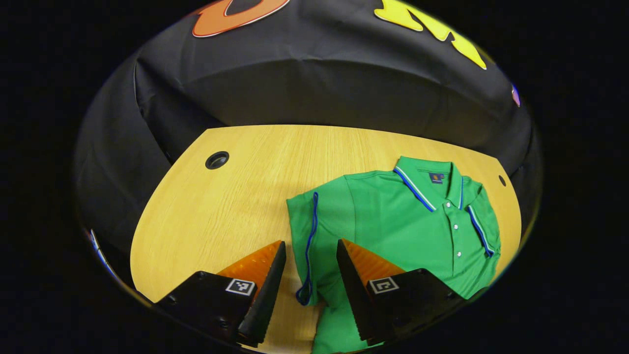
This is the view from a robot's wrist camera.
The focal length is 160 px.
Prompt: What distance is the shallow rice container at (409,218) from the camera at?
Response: There isn't a shallow rice container in this view.

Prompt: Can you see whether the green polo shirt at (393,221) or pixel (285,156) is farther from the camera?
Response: Farther: pixel (285,156)

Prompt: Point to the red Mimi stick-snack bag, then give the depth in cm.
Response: I don't see any red Mimi stick-snack bag in this image.

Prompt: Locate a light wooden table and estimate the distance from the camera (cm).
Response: (236,206), 19.7 cm

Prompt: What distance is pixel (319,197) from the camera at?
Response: Estimated at 20.6 cm.

